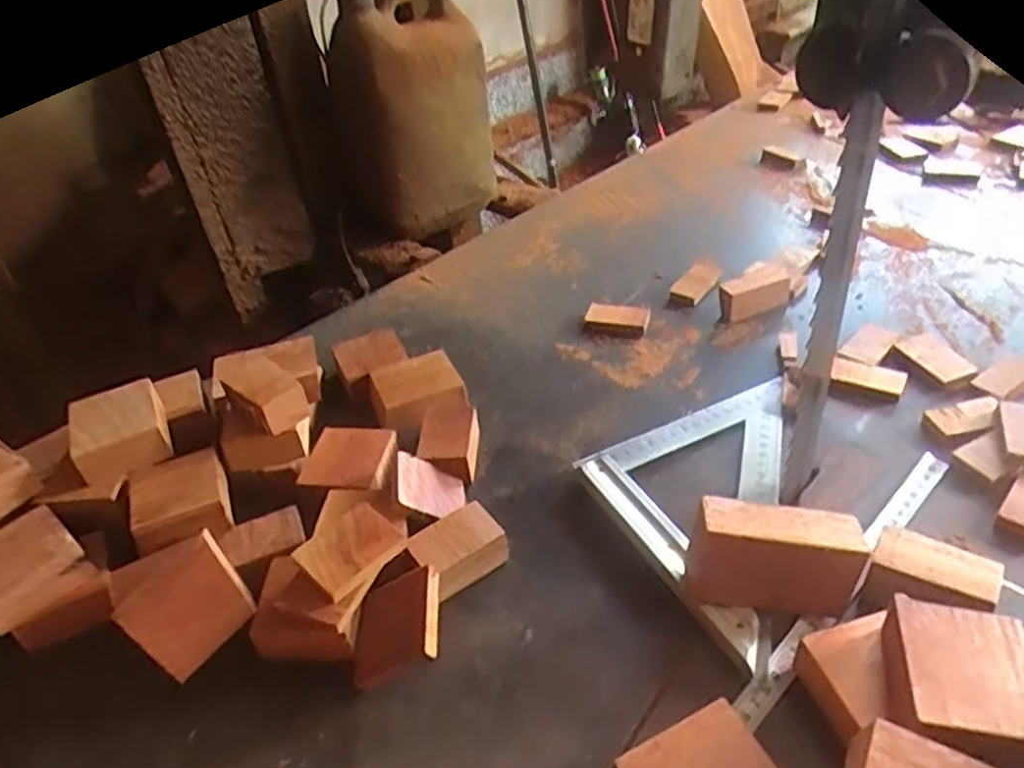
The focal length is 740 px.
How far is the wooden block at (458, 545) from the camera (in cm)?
46.4
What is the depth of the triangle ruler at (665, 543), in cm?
49.4
